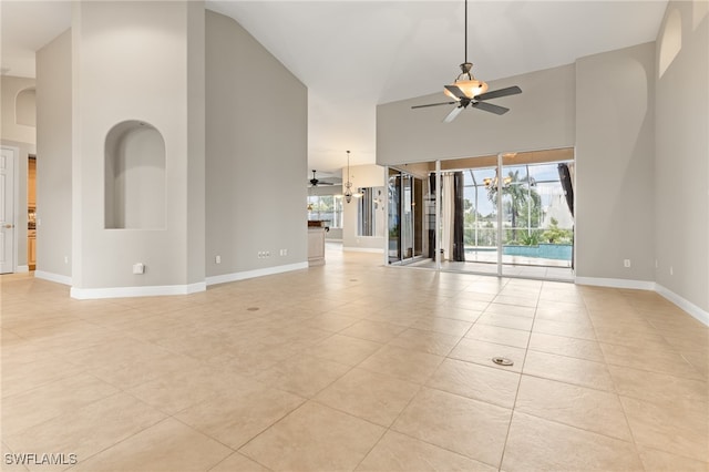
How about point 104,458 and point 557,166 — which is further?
point 557,166

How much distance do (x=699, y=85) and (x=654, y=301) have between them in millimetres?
2762

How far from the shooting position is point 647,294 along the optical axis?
5.10 metres

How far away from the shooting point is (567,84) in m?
6.03

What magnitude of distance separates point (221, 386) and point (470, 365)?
5.85 ft

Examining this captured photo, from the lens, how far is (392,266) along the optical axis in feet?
27.5

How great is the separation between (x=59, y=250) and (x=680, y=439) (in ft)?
27.5

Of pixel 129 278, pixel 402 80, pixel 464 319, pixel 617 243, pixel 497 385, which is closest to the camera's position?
pixel 497 385

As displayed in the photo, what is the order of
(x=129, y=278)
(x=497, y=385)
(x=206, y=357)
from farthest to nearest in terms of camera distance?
(x=129, y=278) → (x=206, y=357) → (x=497, y=385)

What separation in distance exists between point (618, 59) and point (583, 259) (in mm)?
3426

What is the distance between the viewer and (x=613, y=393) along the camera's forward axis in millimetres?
2076

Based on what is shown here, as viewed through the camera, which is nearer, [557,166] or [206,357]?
[206,357]

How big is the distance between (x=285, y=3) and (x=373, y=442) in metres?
6.38

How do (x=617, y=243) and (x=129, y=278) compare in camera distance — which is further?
(x=617, y=243)

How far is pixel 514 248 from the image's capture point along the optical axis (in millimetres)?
8852

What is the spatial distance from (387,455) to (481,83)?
4.11 meters

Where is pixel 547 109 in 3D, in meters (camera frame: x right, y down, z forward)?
(3.64, -2.39, 6.22)

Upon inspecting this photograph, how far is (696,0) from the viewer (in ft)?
12.8

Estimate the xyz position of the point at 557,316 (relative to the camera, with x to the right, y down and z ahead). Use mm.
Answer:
(2381, 941, 3869)

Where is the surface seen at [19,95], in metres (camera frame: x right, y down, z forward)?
(-7.45, -3.11, 7.34)

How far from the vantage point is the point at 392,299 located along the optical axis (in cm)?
471

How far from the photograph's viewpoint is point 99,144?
4.64m

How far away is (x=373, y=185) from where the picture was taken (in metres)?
13.9
